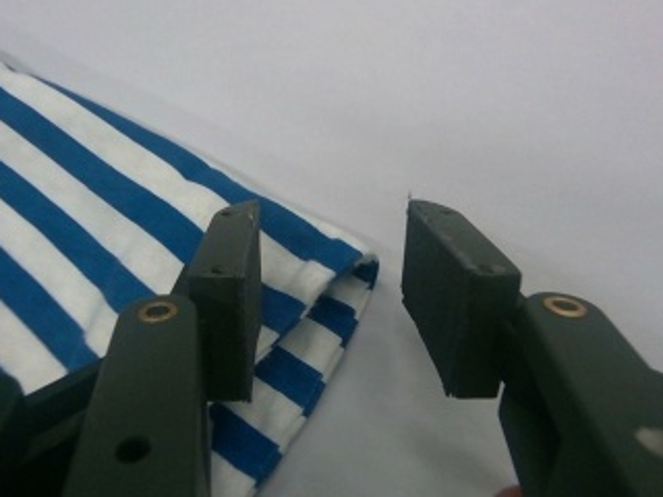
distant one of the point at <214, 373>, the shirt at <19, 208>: shirt at <19, 208>
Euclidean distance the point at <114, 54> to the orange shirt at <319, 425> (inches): Not in the image
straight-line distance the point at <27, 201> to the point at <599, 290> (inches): 6
